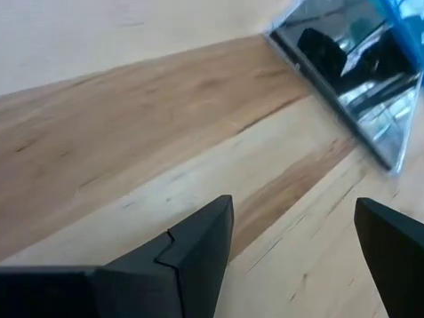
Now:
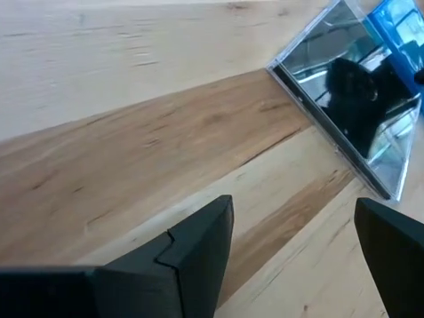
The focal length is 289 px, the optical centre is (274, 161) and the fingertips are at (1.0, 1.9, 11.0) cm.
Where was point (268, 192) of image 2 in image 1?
[266, 160]
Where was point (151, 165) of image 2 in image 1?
[143, 130]
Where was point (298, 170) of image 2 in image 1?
[296, 139]
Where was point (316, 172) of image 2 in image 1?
[315, 142]
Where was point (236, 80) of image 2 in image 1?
[231, 45]
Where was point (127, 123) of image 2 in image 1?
[116, 86]
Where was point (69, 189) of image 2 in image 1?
[58, 152]
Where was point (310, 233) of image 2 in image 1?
[309, 202]
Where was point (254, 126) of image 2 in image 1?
[250, 93]
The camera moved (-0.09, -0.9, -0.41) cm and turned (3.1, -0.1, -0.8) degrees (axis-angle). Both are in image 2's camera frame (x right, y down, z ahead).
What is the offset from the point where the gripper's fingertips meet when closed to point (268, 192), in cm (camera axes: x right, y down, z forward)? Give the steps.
Match in image 1: (266, 160)
Lens distortion: small
Without the rotation = (266, 160) rotated by (-3.1, 0.1, 0.8) degrees = (266, 176)
Parallax in y = 176 - 192 = -16 px
Pixels from centre = 176 - 161 = 15 px
Depth = (focal length * move down - pixels from centre * move ahead) / parallax = (289 * (-0.9) - 15 * (-0.41)) / (-16) = (-260.1 - (-6.15)) / (-16) = -253.95 / (-16) = 15.9 cm
Right of the camera = (x - centre x) * depth / focal length = (268 - 274) * 15.9 / 289 = -0.3 cm
Down from the camera = (y - centre y) * depth / focal length = (192 - 161) * 15.9 / 289 = 1.7 cm
From the fingertips = (right, down, depth) - fingertips = (-0.3, 1.7, 15.9) - (1.0, 1.9, 11.0) = (-1.3, -0.2, 4.9) cm
Would closing now pinch that exact spot? no
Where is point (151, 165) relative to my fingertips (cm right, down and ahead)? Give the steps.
Match in image 1: (143, 130)
Lens distortion: small
Without the rotation = (143, 130) rotated by (-3.1, 0.1, 0.8) degrees = (145, 144)
Parallax in y = 144 - 165 = -21 px
Pixels from centre = 144 - 161 = -17 px
Depth = (focal length * move down - pixels from centre * move ahead) / parallax = (289 * (-0.9) - (-17) * (-0.41)) / (-21) = (-260.1 - 6.97) / (-21) = -267.07 / (-21) = 12.7 cm
Right of the camera = (x - centre x) * depth / focal length = (151 - 274) * 12.7 / 289 = -5.4 cm
Down from the camera = (y - centre y) * depth / focal length = (165 - 161) * 12.7 / 289 = 0.2 cm
From the fingertips = (right, down, depth) - fingertips = (-5.4, 0.2, 12.7) - (1.0, 1.9, 11.0) = (-6.4, -1.7, 1.7) cm
Would closing now pinch that exact spot? no
